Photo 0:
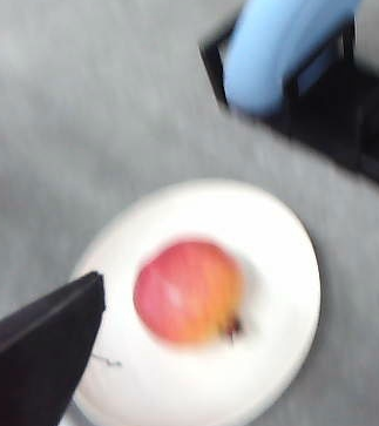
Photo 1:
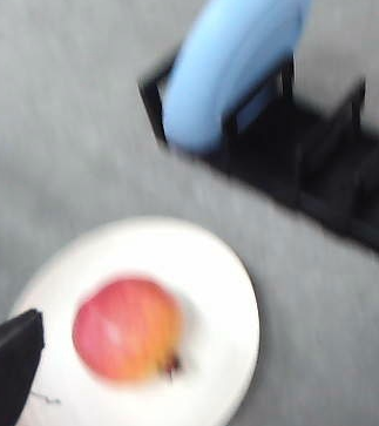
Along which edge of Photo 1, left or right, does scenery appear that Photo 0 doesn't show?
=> right
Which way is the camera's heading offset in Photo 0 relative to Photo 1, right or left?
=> left
